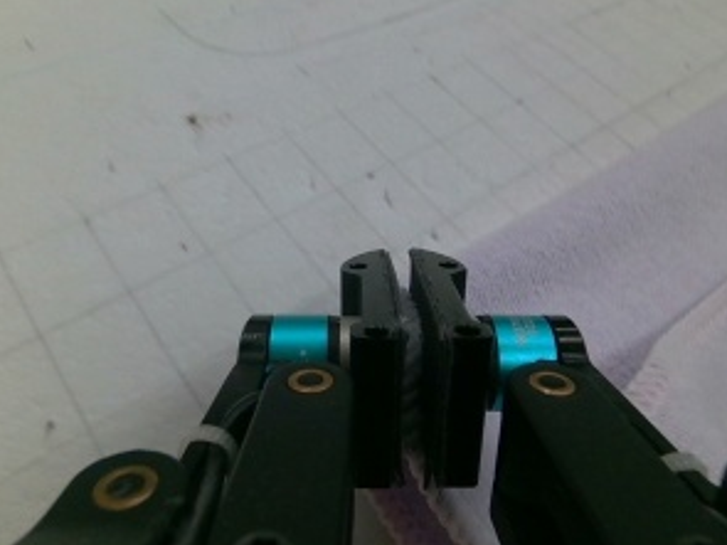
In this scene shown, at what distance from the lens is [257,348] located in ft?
0.268

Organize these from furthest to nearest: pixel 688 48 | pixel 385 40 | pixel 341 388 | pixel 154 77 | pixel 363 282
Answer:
pixel 688 48, pixel 385 40, pixel 154 77, pixel 363 282, pixel 341 388

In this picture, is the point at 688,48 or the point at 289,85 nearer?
the point at 289,85

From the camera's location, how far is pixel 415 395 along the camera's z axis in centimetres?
8.8

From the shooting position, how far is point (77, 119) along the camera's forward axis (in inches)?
5.62

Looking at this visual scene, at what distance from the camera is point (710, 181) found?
17.9 cm

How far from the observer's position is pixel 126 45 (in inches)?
6.43

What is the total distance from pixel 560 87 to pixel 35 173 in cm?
17.0

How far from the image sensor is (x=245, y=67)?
167mm

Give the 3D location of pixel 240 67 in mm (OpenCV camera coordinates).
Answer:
(-39, -64, 167)

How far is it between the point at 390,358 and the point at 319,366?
11 millimetres

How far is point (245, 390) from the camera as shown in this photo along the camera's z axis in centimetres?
7.6

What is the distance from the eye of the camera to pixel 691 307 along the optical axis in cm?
13.9

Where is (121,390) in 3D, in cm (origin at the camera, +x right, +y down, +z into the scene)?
(-4.9, 2.4, 10.6)

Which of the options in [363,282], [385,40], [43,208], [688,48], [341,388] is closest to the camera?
[341,388]

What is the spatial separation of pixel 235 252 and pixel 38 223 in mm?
46

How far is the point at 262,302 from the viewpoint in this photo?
0.123m

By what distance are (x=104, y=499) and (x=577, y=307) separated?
112 mm

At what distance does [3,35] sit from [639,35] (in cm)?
23.6

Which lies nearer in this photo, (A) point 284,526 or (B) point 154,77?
(A) point 284,526

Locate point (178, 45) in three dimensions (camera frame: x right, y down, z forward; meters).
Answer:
(-0.059, -0.072, 0.167)

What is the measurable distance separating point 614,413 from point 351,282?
0.047 meters
